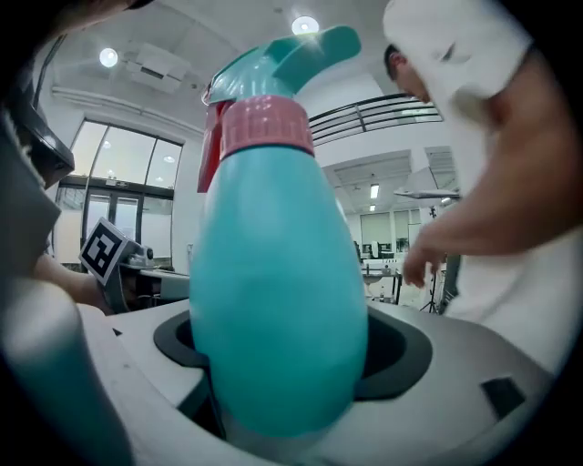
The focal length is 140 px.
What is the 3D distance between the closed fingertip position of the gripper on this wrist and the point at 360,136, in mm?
2602

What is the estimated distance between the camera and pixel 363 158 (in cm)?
183.6

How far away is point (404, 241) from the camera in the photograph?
543.0 cm

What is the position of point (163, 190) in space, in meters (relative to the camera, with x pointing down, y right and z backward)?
(-1.163, -3.511, -3.012)

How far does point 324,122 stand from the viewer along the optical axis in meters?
2.25

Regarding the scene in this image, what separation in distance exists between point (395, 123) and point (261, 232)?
3.02 meters

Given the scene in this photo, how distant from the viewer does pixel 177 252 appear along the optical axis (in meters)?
3.27

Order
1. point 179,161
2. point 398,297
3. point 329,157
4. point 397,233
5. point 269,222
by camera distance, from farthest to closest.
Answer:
point 397,233, point 179,161, point 329,157, point 398,297, point 269,222

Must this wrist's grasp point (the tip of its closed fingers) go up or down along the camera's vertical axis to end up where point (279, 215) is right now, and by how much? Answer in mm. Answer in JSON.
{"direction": "up", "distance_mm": 64}

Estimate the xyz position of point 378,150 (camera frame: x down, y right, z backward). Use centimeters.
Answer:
(-122.2, 136.3, -167.0)

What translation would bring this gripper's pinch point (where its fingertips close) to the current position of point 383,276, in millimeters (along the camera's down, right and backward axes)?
(586, 1383, -1578)

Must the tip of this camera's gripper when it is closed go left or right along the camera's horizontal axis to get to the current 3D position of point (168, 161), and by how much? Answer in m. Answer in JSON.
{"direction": "left", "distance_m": 3.596}

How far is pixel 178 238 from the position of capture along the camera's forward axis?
10.859ft

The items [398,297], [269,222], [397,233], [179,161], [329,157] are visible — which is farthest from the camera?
[397,233]

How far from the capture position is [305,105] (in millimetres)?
2525

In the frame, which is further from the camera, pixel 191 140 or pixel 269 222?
pixel 191 140

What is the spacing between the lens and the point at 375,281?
5.815ft

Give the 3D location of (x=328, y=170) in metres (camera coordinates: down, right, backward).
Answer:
(-1.092, 0.724, -2.281)

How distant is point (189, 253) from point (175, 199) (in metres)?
1.61

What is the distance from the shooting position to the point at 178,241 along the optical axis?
10.895ft

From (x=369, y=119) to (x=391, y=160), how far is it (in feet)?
2.81

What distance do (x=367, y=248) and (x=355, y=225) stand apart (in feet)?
4.25

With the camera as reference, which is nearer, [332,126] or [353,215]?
[332,126]

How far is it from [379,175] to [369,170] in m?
0.39

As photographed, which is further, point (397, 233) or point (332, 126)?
point (397, 233)

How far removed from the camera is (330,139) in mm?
2230

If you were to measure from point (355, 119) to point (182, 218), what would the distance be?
482.9 centimetres
